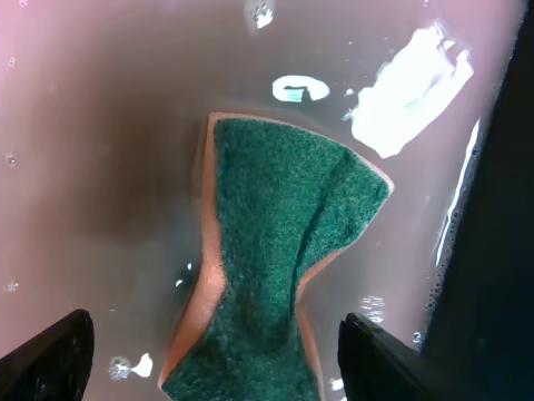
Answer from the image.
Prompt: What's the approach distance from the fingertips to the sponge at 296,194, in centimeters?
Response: 0.8 cm

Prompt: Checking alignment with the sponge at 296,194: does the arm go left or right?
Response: Right

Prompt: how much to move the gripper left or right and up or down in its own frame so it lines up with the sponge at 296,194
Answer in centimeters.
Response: 2.0 cm right, 3.6 cm up

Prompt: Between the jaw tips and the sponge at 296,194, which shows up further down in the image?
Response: The jaw tips

